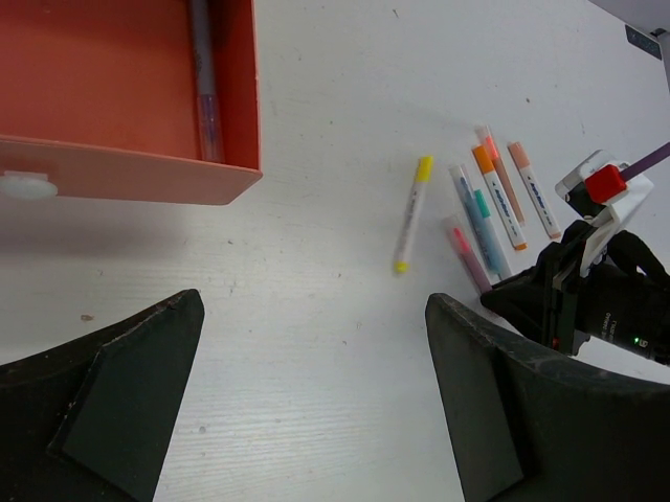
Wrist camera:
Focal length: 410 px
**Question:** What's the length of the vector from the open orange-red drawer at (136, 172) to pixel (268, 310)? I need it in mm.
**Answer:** 165 millimetres

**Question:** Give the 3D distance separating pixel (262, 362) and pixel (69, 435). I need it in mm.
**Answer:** 233 millimetres

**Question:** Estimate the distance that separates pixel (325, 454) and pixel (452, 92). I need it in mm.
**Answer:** 384 millimetres

